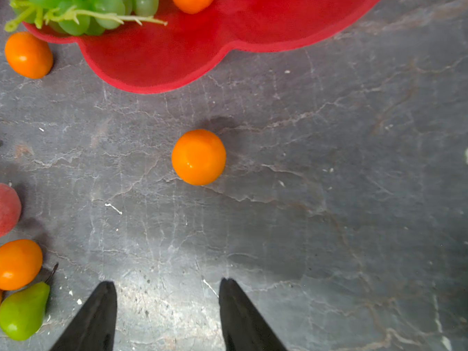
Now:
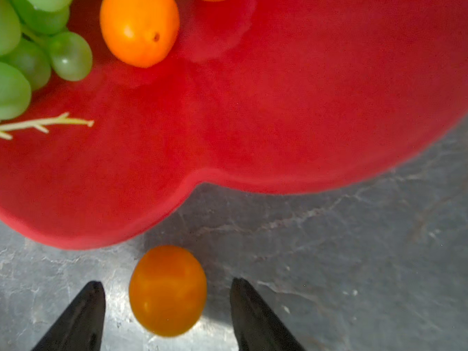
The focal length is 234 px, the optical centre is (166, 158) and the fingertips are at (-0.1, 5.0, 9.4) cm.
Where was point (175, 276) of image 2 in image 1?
[206, 143]
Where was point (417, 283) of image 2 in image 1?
[375, 161]
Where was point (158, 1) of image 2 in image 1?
out of view
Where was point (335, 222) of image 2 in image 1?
[319, 121]
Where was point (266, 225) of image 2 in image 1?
[270, 124]
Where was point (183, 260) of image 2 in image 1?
[211, 137]
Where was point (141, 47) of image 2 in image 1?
out of view
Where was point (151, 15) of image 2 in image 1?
out of view
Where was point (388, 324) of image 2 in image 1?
[354, 191]
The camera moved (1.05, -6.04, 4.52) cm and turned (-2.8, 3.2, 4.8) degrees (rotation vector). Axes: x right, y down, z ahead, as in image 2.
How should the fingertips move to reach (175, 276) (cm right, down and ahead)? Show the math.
Match in image 1: (206, 143)
Lens distortion: small
With the camera's turn undone = (206, 143) rotated by (2.8, -3.2, -4.8) degrees = (191, 129)
Shift in y = 129 - 276 = -147 px
Pixels from centre = 129 - 158 = -29 px
Depth = (focal length * move down - pixels from centre * move ahead) / shift = (234 * (-6.04) - (-29) * 4.52) / (-147) = (-1413.36 - (-131.08)) / (-147) = -1282.28 / (-147) = 8.7 cm
Right of the camera: about 0.4 cm
Down from the camera: about 4.1 cm
Offset = (right, down, depth) - fingertips = (0.4, 4.1, 8.7) - (-0.1, 5.0, 9.4) = (0.5, -0.9, -0.7) cm
If I closed now, would that point be between the fingertips? maybe
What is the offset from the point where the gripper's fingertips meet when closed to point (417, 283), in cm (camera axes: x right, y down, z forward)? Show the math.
Match in image 1: (375, 161)
Lens distortion: small
With the camera's turn undone = (375, 161) rotated by (2.8, -3.2, -4.8) degrees = (352, 133)
Shift in y = 133 - 283 = -150 px
Pixels from centre = 133 - 158 = -25 px
Depth = (focal length * move down - pixels from centre * move ahead) / shift = (234 * (-6.04) - (-25) * 4.52) / (-150) = (-1413.36 - (-113)) / (-150) = -1300.36 / (-150) = 8.7 cm
Right of the camera: about 9.4 cm
Down from the camera: about 4.3 cm
Offset = (right, down, depth) - fingertips = (9.4, 4.3, 8.7) - (-0.1, 5.0, 9.4) = (9.5, -0.7, -0.7) cm
If I closed now, would that point be between the fingertips? no
